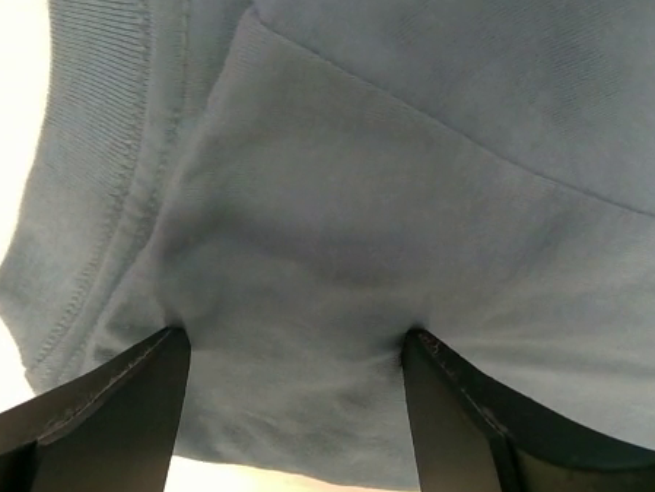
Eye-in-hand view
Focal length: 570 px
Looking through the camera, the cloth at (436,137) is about 12.2 cm away.
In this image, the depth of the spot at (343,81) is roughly 11.6 cm.
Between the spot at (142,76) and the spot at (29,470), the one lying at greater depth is the spot at (142,76).
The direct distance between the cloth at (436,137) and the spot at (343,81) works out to 2.3 cm.
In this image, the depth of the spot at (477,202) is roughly 12.7 cm.
